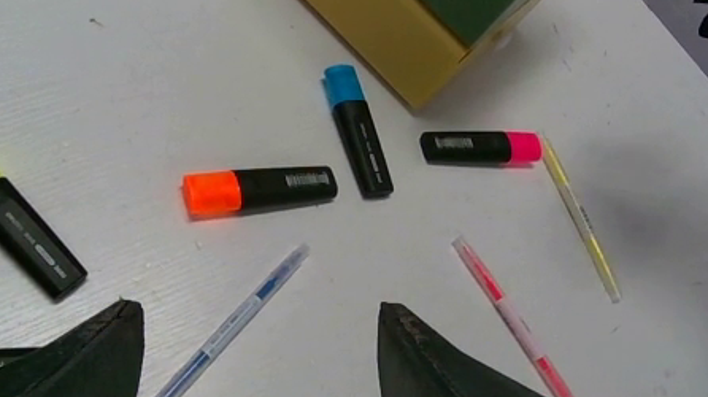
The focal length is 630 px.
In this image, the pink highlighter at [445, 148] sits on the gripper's right.
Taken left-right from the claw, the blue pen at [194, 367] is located four centimetres left.
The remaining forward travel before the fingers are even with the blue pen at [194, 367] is nine centimetres.
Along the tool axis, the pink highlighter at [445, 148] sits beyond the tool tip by twenty-eight centimetres.
